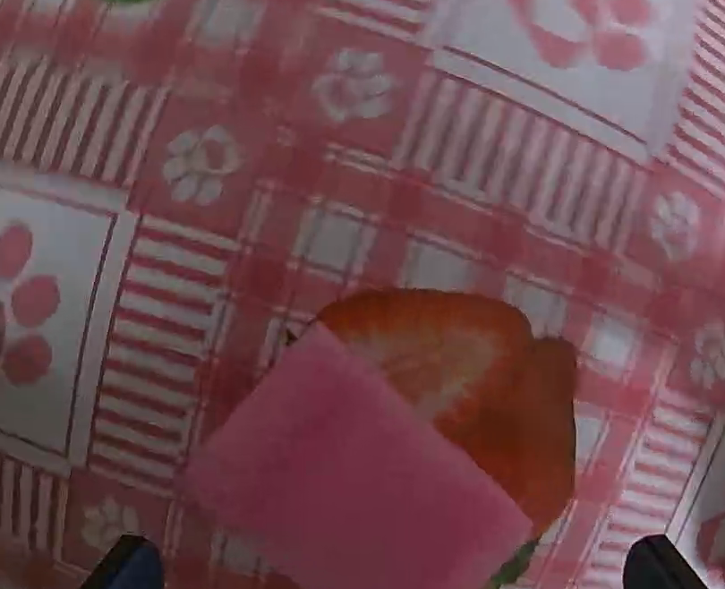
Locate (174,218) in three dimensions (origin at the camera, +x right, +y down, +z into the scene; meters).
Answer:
(-0.040, -0.017, 0.114)

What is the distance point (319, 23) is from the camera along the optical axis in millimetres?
114

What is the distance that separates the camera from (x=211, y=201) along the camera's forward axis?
0.115 m

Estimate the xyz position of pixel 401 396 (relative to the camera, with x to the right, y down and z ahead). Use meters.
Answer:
(0.009, 0.023, 0.121)

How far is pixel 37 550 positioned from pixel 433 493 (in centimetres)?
10.5

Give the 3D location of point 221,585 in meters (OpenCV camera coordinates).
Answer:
(-0.036, 0.071, 0.119)

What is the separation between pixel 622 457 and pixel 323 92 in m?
0.116

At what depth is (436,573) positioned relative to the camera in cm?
12.4

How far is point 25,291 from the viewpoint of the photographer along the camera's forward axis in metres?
0.111

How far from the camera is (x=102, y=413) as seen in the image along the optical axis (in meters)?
0.115

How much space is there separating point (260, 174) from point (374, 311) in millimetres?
39

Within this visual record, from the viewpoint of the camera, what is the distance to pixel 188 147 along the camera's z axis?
0.113 meters

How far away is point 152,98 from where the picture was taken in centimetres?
11.2

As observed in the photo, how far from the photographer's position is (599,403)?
126 millimetres

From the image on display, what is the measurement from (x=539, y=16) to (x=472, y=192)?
0.163 ft

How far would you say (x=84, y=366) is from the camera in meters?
0.114

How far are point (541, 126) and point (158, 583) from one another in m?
0.133

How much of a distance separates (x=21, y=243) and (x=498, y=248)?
0.110m
